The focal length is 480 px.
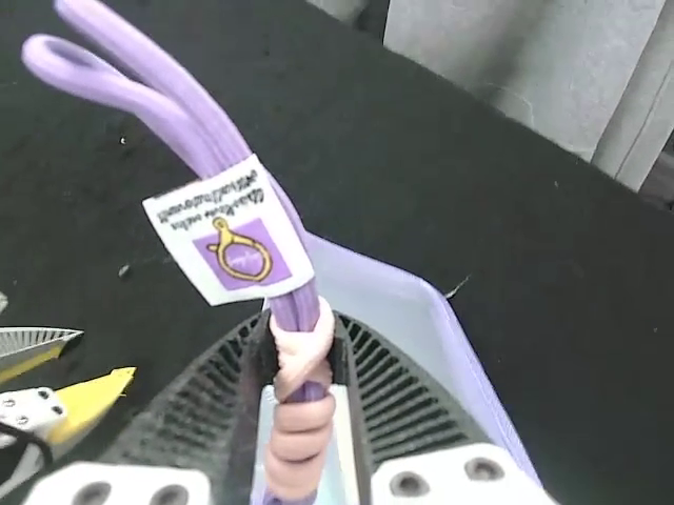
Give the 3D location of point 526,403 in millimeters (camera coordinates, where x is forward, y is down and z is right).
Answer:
(313, 102, 127)

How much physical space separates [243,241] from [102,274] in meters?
0.273

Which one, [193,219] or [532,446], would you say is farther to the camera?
[532,446]

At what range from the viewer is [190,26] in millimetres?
442

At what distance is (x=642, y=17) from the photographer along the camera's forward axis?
1.539 ft

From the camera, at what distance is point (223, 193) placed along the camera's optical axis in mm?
97

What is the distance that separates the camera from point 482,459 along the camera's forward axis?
0.078 metres

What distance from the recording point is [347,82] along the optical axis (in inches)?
16.54

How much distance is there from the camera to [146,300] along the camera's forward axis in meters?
0.328

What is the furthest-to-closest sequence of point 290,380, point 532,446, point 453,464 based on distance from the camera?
point 532,446, point 290,380, point 453,464

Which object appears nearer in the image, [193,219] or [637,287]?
[193,219]

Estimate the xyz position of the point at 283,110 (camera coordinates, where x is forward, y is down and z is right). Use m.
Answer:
(0.404, -0.116, -0.040)

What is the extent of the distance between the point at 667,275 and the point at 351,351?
1.169ft

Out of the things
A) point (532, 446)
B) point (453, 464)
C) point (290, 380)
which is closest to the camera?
point (453, 464)

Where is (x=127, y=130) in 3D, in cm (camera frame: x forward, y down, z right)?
(38.9, -9.5, -16.5)

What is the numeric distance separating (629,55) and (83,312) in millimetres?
557

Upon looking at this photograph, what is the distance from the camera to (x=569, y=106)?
1.808 ft

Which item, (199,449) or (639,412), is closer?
(199,449)

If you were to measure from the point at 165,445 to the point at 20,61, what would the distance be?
458 mm

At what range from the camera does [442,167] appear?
39.2 centimetres

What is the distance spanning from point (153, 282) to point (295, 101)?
0.191 meters

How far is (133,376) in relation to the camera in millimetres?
305

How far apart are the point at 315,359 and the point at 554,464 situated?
25.2 centimetres
